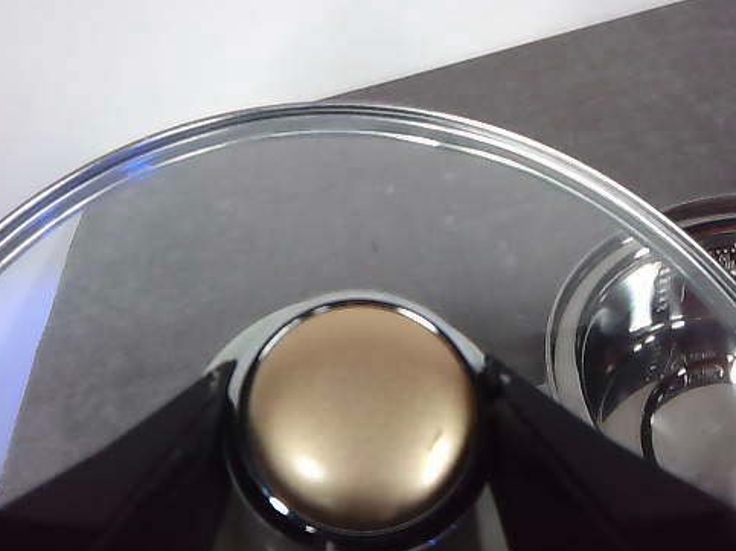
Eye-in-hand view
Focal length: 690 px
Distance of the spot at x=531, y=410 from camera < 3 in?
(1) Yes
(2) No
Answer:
2
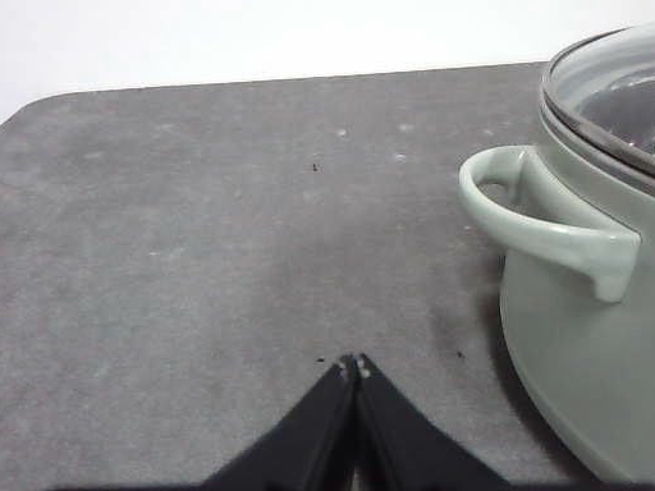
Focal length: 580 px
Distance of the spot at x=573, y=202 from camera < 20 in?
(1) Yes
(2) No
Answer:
1
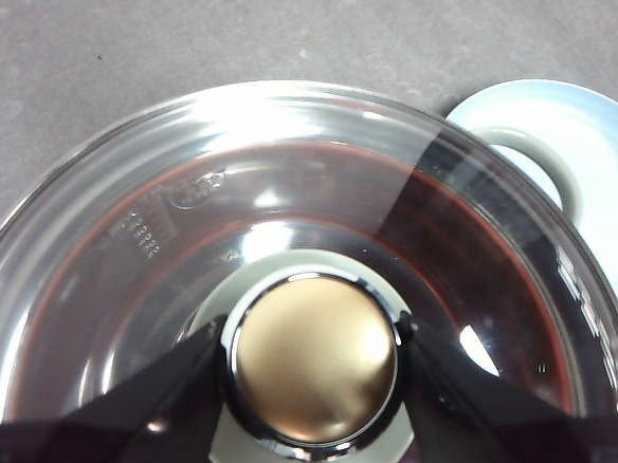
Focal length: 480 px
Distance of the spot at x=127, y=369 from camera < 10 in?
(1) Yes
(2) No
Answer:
1
